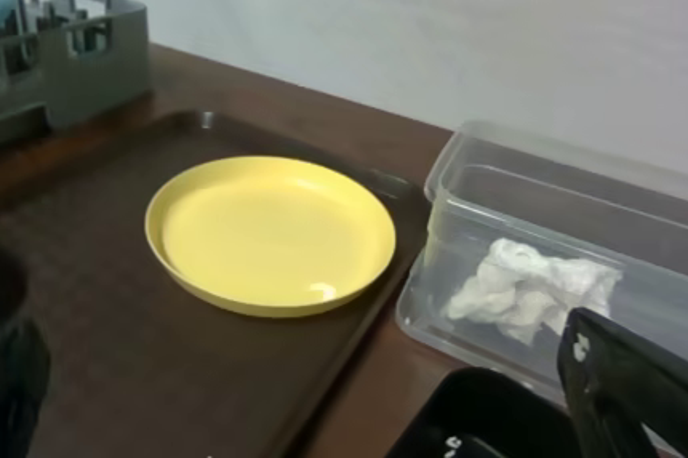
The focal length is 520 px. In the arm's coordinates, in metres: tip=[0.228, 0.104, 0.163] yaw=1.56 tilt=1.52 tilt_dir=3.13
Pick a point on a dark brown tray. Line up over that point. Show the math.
Dark brown tray: pixel (192, 380)
Where the gripper would land: below the image
Gap right in the image ≈ -0.044 m
Gap up in the image ≈ 0.130 m
Image right, in the arm's axes = (cos(yaw), sin(yaw)) = (cos(1.56), sin(1.56)) = (0.011, 1.000)
Image up, in the arm's axes = (-sin(yaw), cos(yaw)) = (-1.000, 0.011)
Move = gap right × image right + gap up × image up = -0.044 × (0.011, 1.000) + 0.130 × (-1.000, 0.011) = (-0.130, -0.043) m
Goal = tip + move = (0.228, 0.104) + (-0.130, -0.043) = (0.098, 0.061) m
Distance to move = √((-0.130)² + (-0.043)²) = 0.137 m
Lined up already (within 0.02 m)? 0.137 ≥ 0.02, so no
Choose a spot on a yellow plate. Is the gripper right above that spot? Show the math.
Yellow plate: pixel (271, 234)
Where the gripper would land: below the image
Gap right in the image ≈ -0.008 m
Gap up in the image ≈ 0.262 m
Image right, in the arm's axes = (cos(yaw), sin(yaw)) = (cos(1.56), sin(1.56)) = (0.011, 1.000)
Image up, in the arm's axes = (-sin(yaw), cos(yaw)) = (-1.000, 0.011)
Move = gap right × image right + gap up × image up = -0.008 × (0.011, 1.000) + 0.262 × (-1.000, 0.011) = (-0.262, -0.005) m
Goal = tip + move = (0.228, 0.104) + (-0.262, -0.005) = (-0.034, 0.099) m
Distance to move = √((-0.262)² + (-0.005)²) = 0.262 m
Lined up (within 0.02 m)? 0.262 ≥ 0.02, so no
